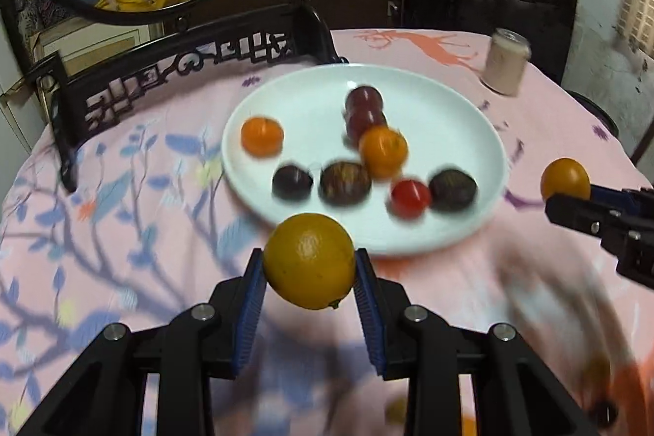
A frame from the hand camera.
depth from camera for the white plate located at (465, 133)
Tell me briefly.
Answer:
Approximately 279 millimeters.
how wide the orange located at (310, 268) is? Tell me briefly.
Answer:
Roughly 34 millimeters.
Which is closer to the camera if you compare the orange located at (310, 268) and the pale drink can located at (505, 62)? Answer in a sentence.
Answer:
The orange is nearer.
